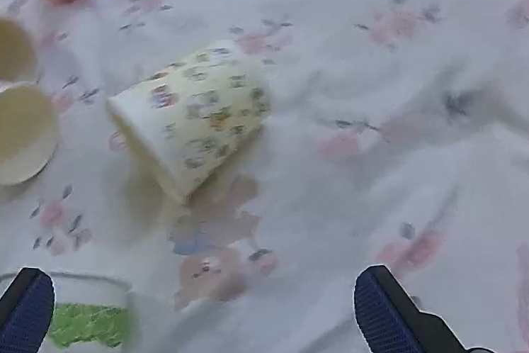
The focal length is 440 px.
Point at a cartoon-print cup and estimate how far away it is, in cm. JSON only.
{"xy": [191, 114], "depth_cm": 20.9}
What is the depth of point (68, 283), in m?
0.191
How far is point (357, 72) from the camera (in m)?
0.242
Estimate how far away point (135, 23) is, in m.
0.329
